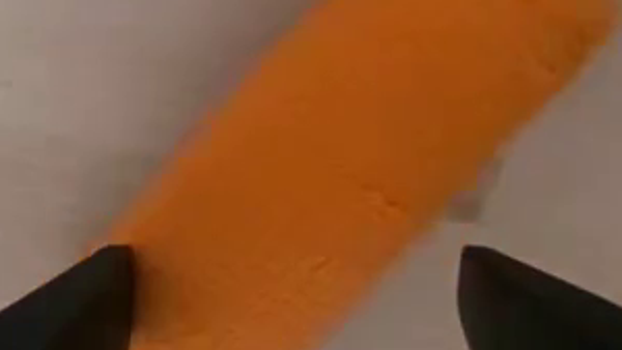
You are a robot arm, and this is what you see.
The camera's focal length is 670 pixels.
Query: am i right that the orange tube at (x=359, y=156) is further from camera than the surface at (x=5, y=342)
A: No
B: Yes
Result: B
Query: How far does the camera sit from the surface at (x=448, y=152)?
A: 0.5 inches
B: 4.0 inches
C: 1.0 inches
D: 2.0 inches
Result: B
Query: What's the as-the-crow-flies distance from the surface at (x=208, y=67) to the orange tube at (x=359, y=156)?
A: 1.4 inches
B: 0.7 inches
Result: A
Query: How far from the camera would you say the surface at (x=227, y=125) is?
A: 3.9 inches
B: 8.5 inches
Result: A
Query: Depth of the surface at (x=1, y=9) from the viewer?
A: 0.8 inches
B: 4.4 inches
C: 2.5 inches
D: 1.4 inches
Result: B
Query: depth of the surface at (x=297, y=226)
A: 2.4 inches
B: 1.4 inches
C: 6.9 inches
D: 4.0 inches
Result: D
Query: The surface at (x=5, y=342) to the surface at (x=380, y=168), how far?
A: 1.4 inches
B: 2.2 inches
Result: B
